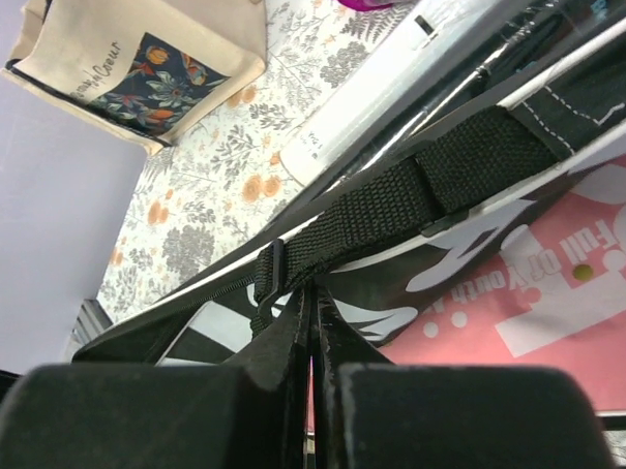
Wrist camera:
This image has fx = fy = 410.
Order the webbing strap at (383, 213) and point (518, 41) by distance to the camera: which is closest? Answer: The webbing strap at (383, 213).
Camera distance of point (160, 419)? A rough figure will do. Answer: Approximately 3 centimetres.
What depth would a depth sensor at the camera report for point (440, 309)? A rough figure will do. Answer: Approximately 31 centimetres.
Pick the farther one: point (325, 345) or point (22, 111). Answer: Point (22, 111).
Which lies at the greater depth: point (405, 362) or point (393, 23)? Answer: Point (393, 23).
